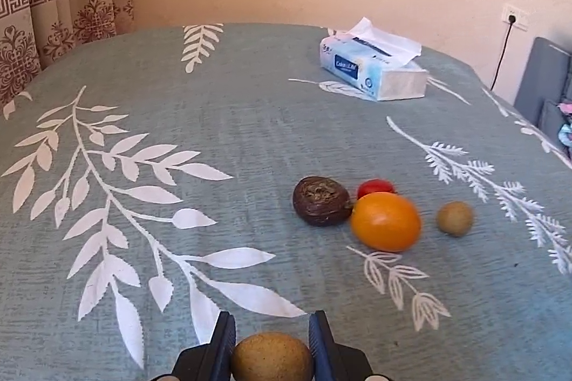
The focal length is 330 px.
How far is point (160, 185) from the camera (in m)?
0.24
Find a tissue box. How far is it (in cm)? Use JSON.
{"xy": [354, 59], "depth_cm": 36.1}
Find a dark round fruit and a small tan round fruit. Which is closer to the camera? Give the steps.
Dark round fruit: pixel (321, 200), depth: about 21.1 cm
Small tan round fruit: pixel (273, 366), depth: about 9.9 cm
Comparison: 9.9 < 21.1
Answer: small tan round fruit
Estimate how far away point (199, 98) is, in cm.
32.9
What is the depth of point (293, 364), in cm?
10.0
